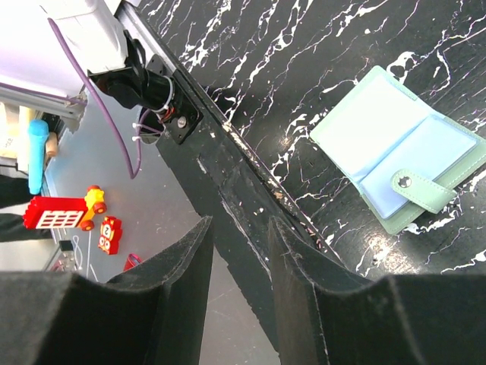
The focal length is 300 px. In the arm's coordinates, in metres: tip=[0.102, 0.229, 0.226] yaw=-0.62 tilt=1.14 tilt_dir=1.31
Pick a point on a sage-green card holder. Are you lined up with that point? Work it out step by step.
Sage-green card holder: at (404, 153)
Spot straight below the gripper: (363, 229)
Offset right in the picture ≈ 0.047 m
Offset up in the picture ≈ 0.070 m
Picture right, in the arm's axes = (cos(yaw), sin(yaw)) = (cos(-0.62), sin(-0.62)) = (0.814, -0.581)
Picture up, in the arm's axes = (-sin(yaw), cos(yaw)) = (0.581, 0.814)
Move = offset right · picture right + offset up · picture up = 0.047 · (0.814, -0.581) + 0.070 · (0.581, 0.814) = (0.079, 0.030) m
Goal = tip + move = (0.102, 0.229) + (0.079, 0.030) = (0.181, 0.259) m
Length of the move = √(0.079² + 0.030²) = 0.085 m
Lined up (within 0.02 m)? 0.085 ≥ 0.02, so no
